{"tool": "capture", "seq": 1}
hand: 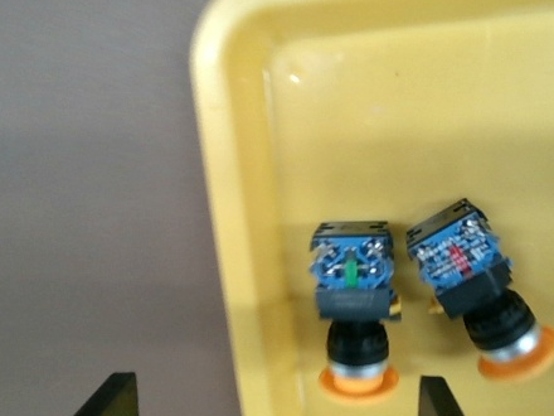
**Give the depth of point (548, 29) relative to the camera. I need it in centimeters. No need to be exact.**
20

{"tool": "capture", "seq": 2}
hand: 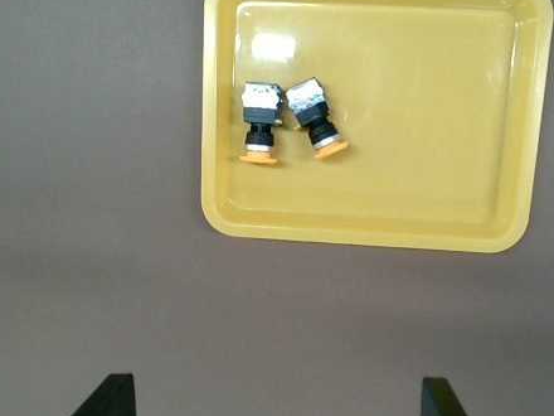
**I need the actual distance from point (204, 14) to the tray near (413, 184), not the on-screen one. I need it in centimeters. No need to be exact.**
28

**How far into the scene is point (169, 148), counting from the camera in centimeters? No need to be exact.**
54

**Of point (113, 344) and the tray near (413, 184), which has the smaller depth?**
tray near (413, 184)

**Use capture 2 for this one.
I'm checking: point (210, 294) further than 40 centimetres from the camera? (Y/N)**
Y

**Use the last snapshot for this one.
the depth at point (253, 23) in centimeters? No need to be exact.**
51

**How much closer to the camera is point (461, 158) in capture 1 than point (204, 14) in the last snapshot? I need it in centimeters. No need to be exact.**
29

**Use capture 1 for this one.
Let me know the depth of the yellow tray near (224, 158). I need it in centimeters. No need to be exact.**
21

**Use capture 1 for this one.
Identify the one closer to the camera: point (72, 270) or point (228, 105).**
point (228, 105)

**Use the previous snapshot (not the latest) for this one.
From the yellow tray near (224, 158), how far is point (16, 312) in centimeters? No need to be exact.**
17

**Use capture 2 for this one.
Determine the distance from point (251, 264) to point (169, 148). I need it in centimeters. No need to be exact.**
15

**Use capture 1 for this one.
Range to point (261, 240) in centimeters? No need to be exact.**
23

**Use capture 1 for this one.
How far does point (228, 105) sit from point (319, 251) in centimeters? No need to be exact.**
8

